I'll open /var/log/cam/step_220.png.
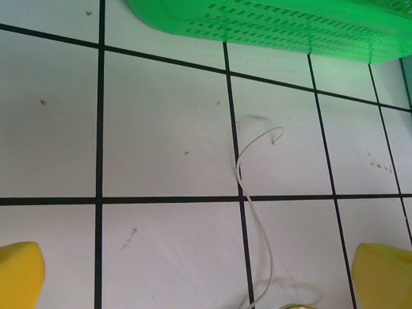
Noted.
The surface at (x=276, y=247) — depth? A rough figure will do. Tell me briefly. Estimated at 9 inches.
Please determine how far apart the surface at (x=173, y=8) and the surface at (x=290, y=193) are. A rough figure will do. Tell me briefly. Best guess: 6 inches.
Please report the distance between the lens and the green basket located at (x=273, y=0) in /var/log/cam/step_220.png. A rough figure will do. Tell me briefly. Approximately 6 inches.
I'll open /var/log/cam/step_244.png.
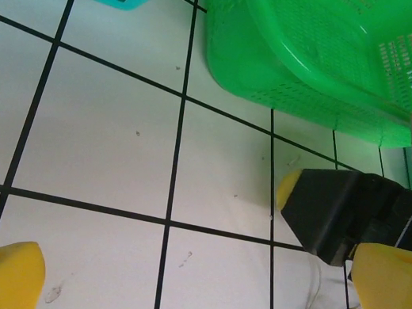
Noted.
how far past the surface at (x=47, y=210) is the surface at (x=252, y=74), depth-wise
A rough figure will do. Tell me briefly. I'd say 3 inches.
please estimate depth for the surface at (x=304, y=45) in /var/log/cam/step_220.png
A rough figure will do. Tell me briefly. Around 11 inches.
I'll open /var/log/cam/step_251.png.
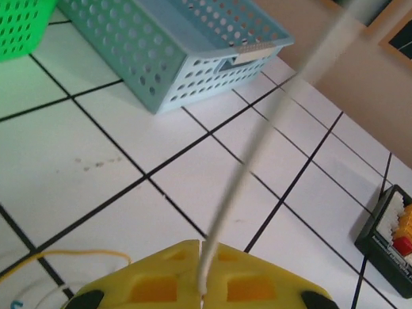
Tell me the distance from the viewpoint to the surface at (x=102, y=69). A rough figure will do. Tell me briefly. I'd estimate 12 inches.
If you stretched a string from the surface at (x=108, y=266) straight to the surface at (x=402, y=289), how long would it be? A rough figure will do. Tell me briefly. Straight line: 11 inches.
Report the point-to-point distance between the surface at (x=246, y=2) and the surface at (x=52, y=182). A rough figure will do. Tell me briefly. approx 13 inches
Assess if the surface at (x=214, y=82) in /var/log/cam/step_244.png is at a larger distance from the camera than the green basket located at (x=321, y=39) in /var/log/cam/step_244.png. nope
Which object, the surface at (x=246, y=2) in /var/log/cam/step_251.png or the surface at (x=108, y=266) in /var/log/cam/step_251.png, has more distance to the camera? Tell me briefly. That's the surface at (x=246, y=2) in /var/log/cam/step_251.png.
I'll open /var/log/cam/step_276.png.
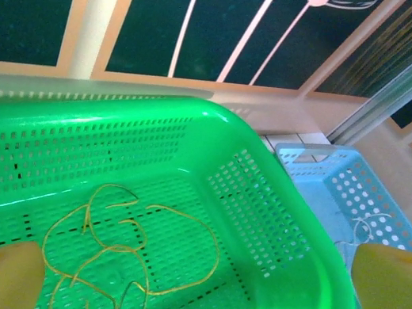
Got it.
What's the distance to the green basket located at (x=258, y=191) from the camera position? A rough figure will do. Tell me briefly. Estimated at 14 inches.
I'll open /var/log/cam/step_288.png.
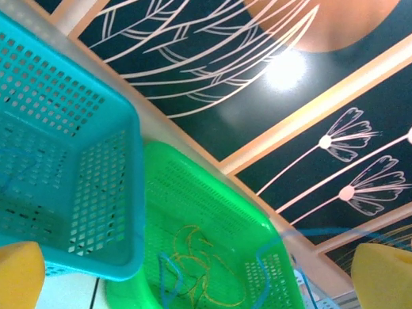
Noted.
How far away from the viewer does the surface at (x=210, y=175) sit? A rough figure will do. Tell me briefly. The depth is 21 inches.
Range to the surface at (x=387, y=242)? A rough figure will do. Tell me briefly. The depth is 29 inches.
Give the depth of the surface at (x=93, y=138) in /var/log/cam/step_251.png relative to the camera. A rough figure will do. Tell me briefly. Depth: 10 inches.
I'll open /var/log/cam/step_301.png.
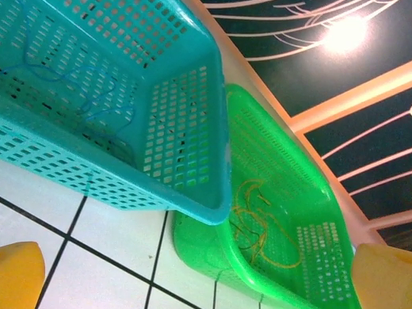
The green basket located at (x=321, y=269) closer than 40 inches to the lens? yep
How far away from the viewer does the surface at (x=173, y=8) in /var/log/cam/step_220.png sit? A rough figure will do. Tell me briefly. Roughly 8 inches from the viewpoint.
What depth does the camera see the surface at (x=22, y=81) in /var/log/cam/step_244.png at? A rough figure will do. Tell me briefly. About 7 inches.
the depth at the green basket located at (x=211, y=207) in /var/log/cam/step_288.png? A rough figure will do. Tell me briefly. 23 inches or so.
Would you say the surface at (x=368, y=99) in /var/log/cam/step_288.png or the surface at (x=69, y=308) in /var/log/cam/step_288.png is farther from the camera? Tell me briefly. The surface at (x=368, y=99) in /var/log/cam/step_288.png, I'd say.
